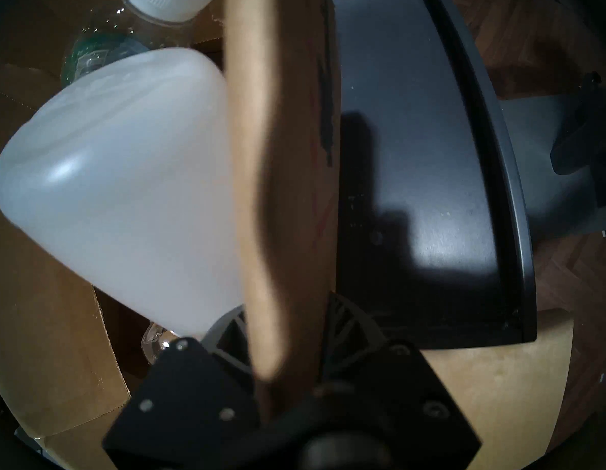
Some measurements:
### What is the distance between the camera and point <533, 151> in cm?
~76.6 cm

### What distance is point <477, 68> from the camera at in cm?
~22.4 cm

### Distance of point <461, 392> from camera < 19 cm? Answer yes or no.
no

### Compute the depth of point <374, 215> in camera coordinates. Report lengths in cm.
~27.5 cm

### what is distance between point <458, 306> and point <533, 151>
Report lengths in cm.
~95.6 cm

